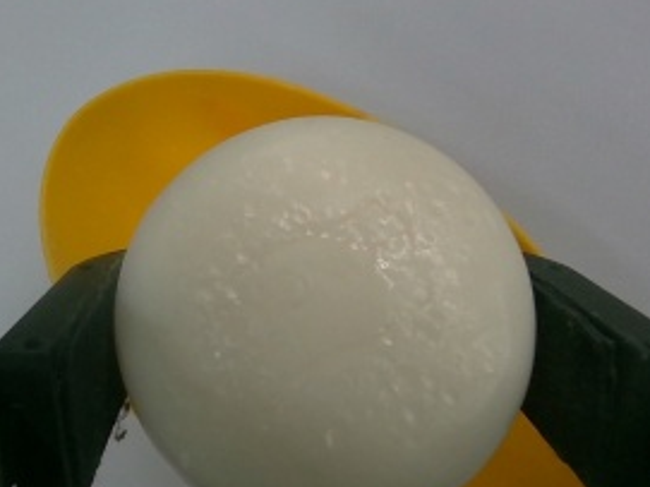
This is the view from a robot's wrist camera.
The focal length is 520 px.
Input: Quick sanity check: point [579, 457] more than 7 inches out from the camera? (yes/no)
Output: no
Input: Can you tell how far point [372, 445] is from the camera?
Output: 2.7 inches
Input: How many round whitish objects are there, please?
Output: Just one
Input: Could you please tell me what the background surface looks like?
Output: A plain, light grey surface
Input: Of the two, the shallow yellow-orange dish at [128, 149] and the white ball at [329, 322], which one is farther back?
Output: the shallow yellow-orange dish
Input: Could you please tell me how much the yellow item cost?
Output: Sorry, I can't tell from the photo
